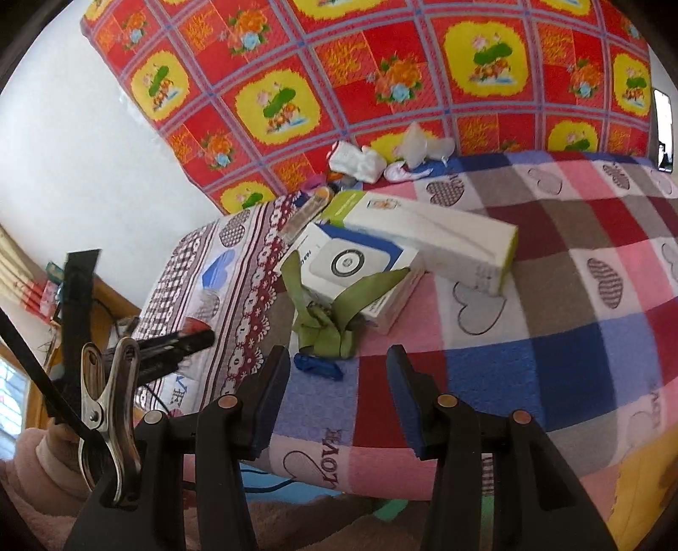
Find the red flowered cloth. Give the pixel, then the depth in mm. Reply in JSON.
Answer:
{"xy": [339, 85], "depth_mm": 265}

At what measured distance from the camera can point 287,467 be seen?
0.18 meters

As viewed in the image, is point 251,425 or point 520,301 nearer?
point 251,425

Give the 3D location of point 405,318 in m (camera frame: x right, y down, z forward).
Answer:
(0.058, 0.031, 0.228)

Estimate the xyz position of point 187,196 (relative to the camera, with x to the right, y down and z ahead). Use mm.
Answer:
(-316, -181, 451)

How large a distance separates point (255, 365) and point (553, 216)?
0.37 m

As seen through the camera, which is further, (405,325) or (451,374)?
(405,325)

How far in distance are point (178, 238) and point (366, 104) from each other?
1.789 feet

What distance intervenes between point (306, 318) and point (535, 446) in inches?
8.52

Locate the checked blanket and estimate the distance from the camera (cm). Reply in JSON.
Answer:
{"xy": [551, 339], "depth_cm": 15.8}

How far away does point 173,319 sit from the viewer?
1.219ft

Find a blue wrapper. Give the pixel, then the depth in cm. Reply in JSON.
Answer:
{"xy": [318, 365], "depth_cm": 23.1}

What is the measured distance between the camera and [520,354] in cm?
16.6

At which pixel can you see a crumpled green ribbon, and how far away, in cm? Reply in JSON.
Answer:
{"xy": [326, 322], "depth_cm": 23.4}

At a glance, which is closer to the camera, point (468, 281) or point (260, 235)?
point (468, 281)

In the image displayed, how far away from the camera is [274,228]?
38.9 cm

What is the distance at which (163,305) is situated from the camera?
0.41 meters

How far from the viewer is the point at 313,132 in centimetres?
33.2

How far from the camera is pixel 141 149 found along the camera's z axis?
1.128 ft

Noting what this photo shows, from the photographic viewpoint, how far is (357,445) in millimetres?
177
